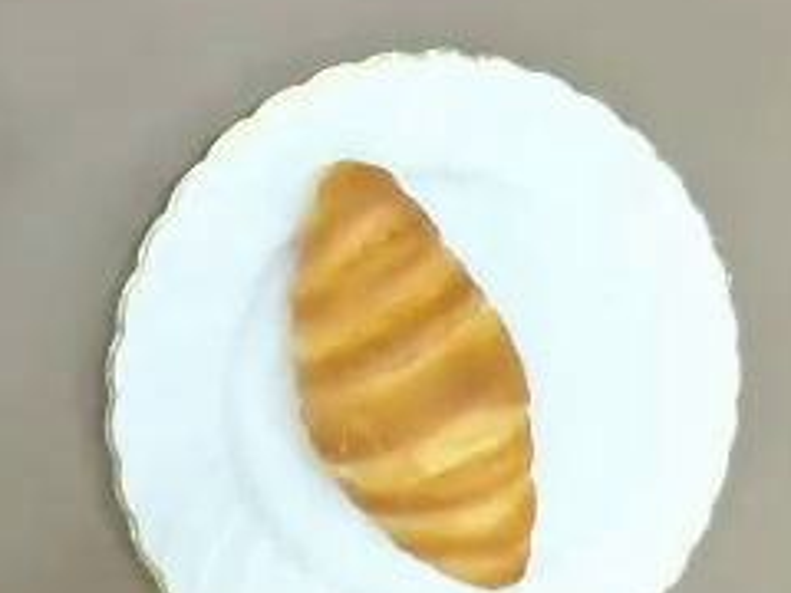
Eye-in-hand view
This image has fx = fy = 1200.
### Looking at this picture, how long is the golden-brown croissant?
12.0 centimeters

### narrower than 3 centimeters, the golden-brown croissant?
no

